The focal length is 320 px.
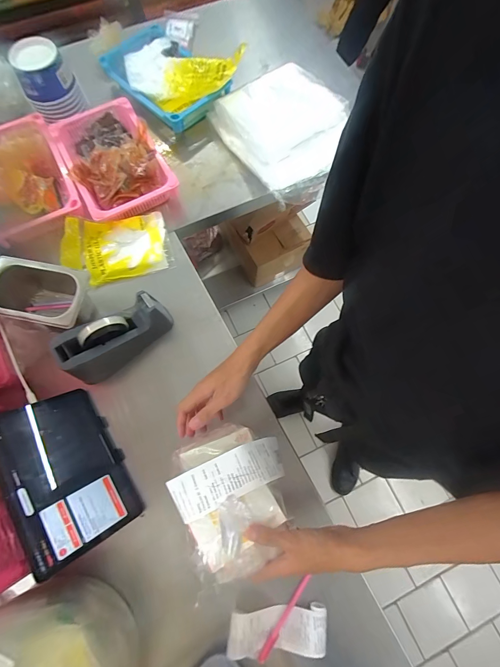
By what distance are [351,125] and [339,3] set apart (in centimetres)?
239.5

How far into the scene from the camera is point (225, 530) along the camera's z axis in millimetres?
315

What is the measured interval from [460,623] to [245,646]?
1.176 meters

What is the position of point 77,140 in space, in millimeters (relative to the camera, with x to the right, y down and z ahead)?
(-407, -456, 745)

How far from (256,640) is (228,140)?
38.64 inches

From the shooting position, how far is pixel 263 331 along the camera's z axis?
46.3 centimetres

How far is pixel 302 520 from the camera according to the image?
2.066ft

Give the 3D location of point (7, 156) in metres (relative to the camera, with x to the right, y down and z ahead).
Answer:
(-0.521, -0.380, 0.676)

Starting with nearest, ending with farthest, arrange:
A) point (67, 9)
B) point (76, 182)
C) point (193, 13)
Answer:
point (76, 182), point (193, 13), point (67, 9)

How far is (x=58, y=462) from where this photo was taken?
1.644 ft

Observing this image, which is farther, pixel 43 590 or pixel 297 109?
pixel 297 109

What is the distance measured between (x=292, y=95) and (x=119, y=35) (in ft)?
1.628

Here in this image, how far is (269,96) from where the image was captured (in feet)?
2.522

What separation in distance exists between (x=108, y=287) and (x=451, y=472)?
67.6cm

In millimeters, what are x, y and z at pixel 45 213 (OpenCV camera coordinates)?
(-423, -248, 651)

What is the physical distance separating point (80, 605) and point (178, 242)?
0.639 metres

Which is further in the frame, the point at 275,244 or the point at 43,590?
the point at 275,244

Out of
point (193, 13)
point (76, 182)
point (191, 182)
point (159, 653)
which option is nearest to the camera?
point (159, 653)

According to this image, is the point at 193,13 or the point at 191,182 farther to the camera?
the point at 193,13

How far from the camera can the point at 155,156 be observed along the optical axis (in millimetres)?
699

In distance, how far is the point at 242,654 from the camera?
0.465 metres

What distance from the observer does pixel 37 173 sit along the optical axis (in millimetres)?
710

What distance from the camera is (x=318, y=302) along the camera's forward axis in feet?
1.528
